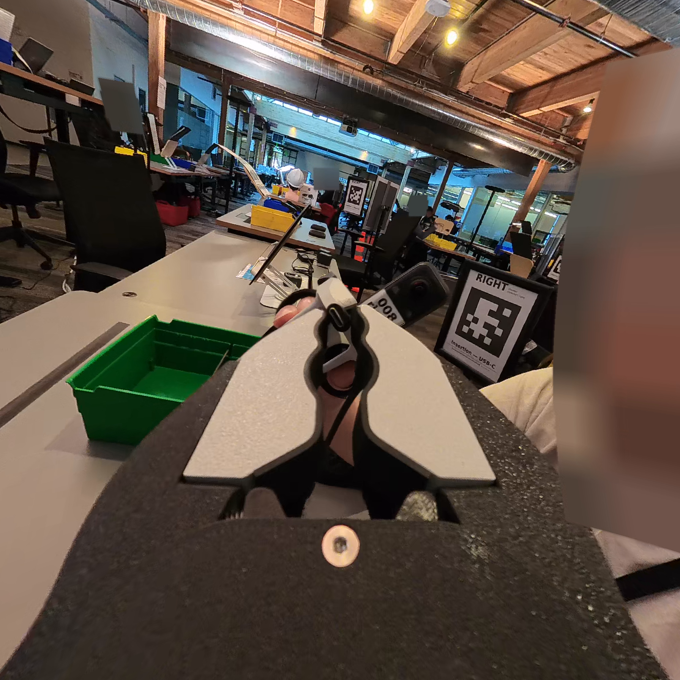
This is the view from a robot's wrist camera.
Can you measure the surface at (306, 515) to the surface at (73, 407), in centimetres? From the surface at (306, 515) to the surface at (73, 407) it is 37.8 centimetres.
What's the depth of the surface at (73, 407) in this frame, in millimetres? The surface at (73, 407) is at a depth of 462 millimetres.
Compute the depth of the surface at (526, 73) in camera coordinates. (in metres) Seen from the camera, the surface at (526, 73) lies at a depth of 4.514 metres.
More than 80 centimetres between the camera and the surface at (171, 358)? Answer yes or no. No.
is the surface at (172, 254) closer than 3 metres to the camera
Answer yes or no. Yes.
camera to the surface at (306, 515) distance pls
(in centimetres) The surface at (306, 515) is at a depth of 41.2 centimetres.
